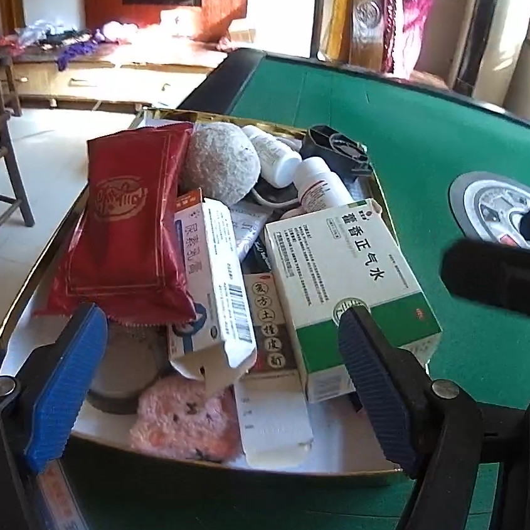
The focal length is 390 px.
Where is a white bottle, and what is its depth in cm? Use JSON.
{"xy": [321, 190], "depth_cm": 25.8}
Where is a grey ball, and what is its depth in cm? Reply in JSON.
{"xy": [220, 165], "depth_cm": 25.1}
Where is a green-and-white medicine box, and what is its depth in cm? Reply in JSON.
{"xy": [339, 258], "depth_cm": 18.8}
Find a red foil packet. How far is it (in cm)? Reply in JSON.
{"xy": [123, 261], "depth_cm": 18.9}
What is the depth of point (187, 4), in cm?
206.7
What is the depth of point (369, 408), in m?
0.082
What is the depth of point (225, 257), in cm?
20.4
